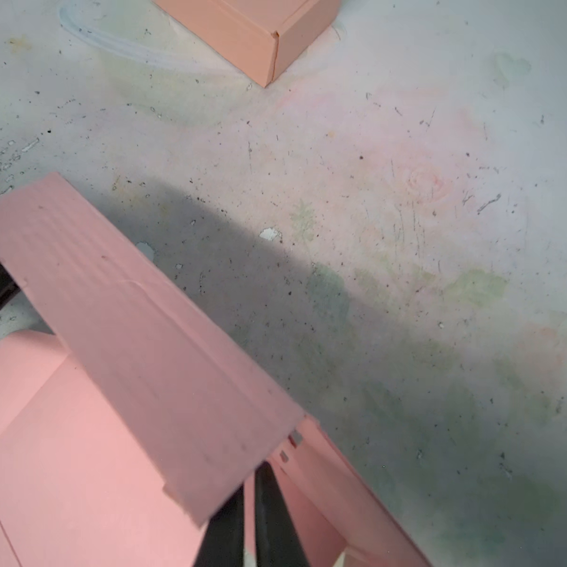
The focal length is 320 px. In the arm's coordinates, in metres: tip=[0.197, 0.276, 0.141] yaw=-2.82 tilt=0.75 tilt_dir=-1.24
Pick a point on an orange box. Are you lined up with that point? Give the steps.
Orange box: at (260, 34)
Where the gripper would land if it went straight down: (243, 433)
Error right in the picture ≈ 0.016 m
Error up in the picture ≈ 0.286 m
Picture right, in the arm's axes = (cos(yaw), sin(yaw)) = (cos(-2.82), sin(-2.82)) = (-0.949, -0.316)
Picture up, in the arm's axes = (-sin(yaw), cos(yaw)) = (0.316, -0.949)
Move = error right × picture right + error up × picture up = 0.016 × (-0.949, -0.316) + 0.286 × (0.316, -0.949) = (0.075, -0.276) m
Goal = tip + move = (0.197, 0.276) + (0.075, -0.276) = (0.272, 0.000) m
Length of the move = √(0.075² + (-0.276)²) = 0.286 m
Lined up (within 0.02 m)? 0.286 ≥ 0.02, so no
